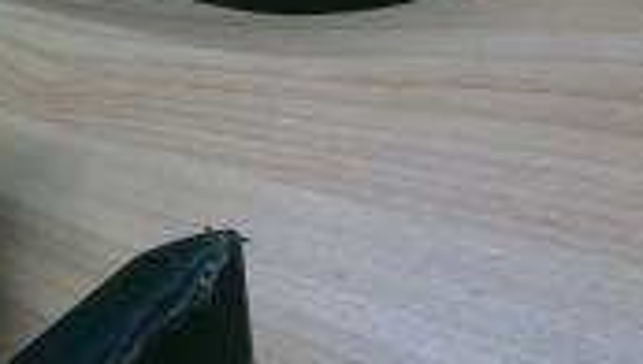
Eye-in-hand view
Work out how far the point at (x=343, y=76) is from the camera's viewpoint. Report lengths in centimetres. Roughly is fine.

About 19 cm

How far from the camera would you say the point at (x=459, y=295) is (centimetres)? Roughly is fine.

About 14 cm

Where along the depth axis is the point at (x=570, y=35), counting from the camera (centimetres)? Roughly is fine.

About 18 cm

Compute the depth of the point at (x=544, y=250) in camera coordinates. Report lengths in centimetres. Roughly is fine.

About 14 cm

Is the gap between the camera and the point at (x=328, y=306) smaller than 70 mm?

No

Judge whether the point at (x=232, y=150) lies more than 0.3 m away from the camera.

No

